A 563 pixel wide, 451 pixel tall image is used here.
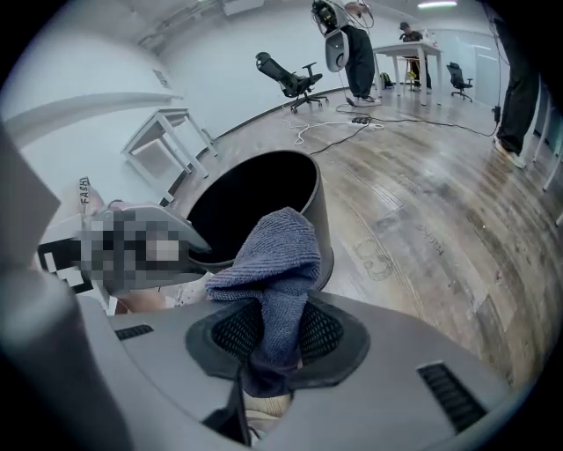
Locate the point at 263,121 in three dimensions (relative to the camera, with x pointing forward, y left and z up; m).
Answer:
(2.123, 0.301, 1.923)

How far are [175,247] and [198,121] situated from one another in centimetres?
385.4

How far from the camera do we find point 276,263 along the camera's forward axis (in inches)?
2.88

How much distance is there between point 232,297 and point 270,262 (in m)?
0.04

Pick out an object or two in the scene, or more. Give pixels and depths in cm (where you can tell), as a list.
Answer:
- blue cloth [277, 255]: 7.5 cm
- trash bin [324, 229]

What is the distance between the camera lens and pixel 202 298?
33.9 cm

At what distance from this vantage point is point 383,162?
17.74 inches

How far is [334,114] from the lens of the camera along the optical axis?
1.05 meters

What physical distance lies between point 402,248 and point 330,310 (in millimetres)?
340

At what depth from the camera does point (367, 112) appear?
885 millimetres

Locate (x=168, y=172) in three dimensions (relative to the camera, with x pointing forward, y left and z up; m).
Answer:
(1.432, 1.511, 0.701)

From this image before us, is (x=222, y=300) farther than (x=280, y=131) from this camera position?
No

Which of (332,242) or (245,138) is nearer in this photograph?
(332,242)

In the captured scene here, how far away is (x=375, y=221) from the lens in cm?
33.3

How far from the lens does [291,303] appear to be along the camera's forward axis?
0.08 m

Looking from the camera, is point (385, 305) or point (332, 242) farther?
point (332, 242)

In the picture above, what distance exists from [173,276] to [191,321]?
4.60 inches

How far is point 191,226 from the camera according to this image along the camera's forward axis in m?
0.14
